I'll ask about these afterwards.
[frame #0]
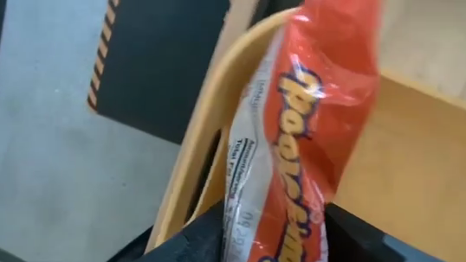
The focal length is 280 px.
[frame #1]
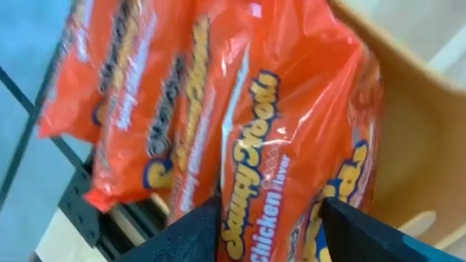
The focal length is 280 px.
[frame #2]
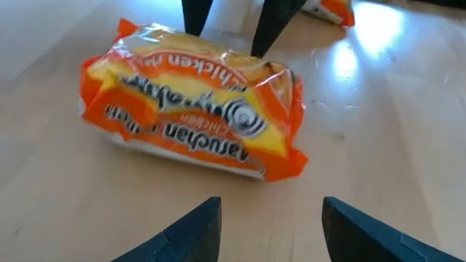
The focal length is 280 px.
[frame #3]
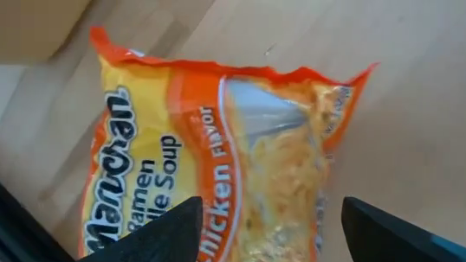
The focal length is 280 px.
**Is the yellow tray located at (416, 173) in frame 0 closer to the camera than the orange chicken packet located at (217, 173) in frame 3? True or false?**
false

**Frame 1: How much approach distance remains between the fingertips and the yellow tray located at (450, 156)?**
5.7 centimetres

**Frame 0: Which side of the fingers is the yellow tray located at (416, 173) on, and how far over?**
right 8.9 centimetres

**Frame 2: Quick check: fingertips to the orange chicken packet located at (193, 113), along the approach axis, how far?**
4.9 centimetres

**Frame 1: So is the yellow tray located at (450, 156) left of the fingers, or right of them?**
right

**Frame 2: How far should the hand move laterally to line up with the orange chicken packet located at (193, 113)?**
left 3.7 centimetres

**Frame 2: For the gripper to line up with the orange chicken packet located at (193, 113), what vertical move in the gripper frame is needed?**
up 2.8 centimetres

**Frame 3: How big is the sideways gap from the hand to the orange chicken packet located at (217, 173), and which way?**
left 2.1 centimetres

